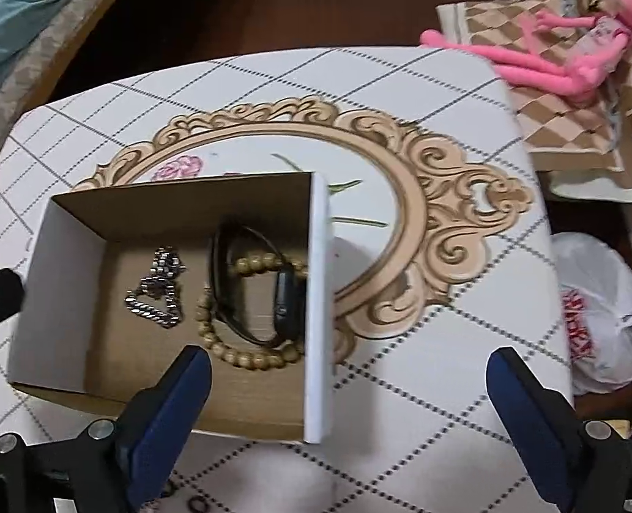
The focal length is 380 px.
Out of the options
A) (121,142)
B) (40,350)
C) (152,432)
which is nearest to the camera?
(152,432)

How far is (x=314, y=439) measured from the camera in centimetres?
12.9

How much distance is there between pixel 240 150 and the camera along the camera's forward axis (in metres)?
0.27

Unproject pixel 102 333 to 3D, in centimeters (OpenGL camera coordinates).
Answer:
(-15.1, -5.4, -23.2)

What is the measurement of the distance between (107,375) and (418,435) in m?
0.20

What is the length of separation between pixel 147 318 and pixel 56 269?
7.1 cm

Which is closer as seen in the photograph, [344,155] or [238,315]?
[238,315]

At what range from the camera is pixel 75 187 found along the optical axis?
28.9 cm

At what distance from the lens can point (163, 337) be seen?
8.87 inches

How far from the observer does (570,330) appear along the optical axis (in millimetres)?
431

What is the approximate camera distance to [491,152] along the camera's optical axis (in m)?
0.24

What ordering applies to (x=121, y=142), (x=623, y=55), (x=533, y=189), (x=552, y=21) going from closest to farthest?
(x=533, y=189)
(x=121, y=142)
(x=623, y=55)
(x=552, y=21)

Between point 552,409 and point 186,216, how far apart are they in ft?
0.67

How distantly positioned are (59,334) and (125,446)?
0.18 meters

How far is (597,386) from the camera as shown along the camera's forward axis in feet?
1.60

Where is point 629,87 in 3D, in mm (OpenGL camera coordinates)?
(552, 303, -448)

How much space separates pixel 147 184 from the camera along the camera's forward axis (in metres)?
0.19

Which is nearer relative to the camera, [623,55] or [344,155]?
[344,155]

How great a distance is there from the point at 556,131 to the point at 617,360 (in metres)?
0.38

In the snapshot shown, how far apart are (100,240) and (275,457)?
192 millimetres

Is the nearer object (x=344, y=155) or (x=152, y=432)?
(x=152, y=432)

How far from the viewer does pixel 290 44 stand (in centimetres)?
98.2

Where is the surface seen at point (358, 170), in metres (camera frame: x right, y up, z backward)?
(0.029, 0.059, -0.254)
